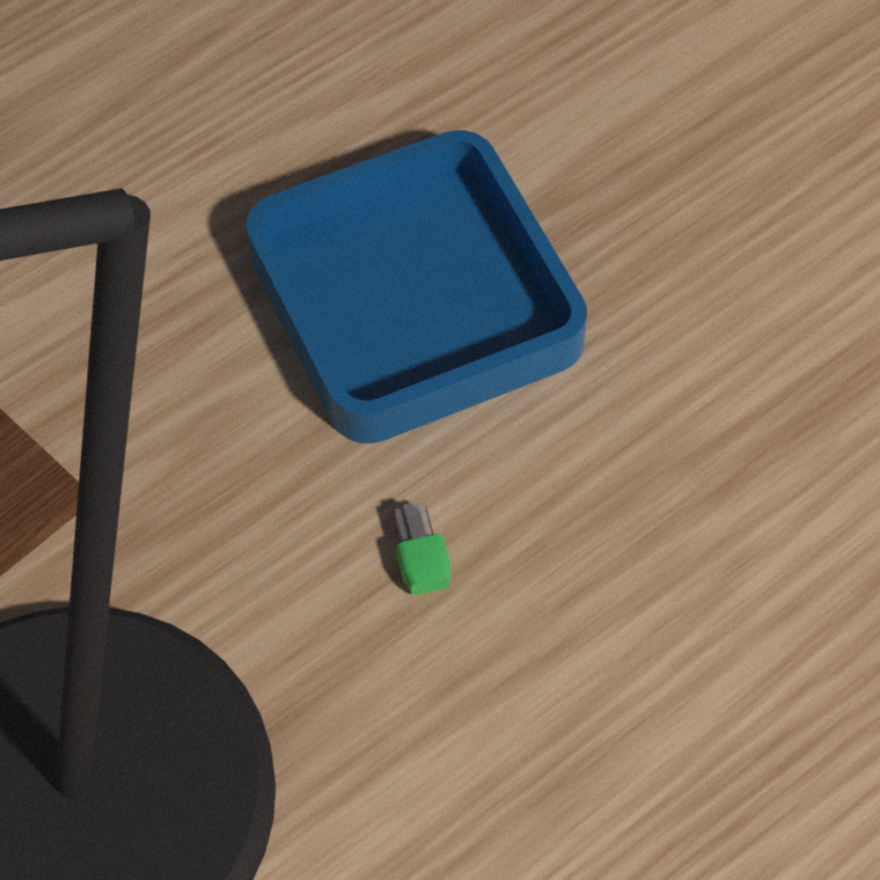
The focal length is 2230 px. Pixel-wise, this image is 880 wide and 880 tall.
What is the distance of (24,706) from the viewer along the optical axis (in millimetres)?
772

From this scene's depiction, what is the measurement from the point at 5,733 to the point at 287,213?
0.243 m

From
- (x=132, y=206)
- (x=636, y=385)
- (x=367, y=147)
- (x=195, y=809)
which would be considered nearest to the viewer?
(x=132, y=206)

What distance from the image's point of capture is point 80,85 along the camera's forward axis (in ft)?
3.087

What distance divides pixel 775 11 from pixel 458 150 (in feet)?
0.537

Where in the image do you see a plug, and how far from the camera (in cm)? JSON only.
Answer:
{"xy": [421, 551], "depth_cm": 81.0}

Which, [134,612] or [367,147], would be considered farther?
[367,147]

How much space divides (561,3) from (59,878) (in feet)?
1.445

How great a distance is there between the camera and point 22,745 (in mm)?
765

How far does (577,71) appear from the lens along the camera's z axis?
0.943 meters

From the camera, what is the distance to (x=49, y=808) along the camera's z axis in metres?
0.753

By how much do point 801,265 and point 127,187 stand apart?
0.903 feet

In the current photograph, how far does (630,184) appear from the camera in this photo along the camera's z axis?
912 millimetres

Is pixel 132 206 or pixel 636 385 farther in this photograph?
pixel 636 385

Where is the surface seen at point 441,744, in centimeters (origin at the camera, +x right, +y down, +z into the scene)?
(0.0, 10.7, 78.3)

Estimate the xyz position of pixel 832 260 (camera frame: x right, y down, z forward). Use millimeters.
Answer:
(157, -72, 891)

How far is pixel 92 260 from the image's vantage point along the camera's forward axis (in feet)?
2.931

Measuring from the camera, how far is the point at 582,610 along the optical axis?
2.659 feet
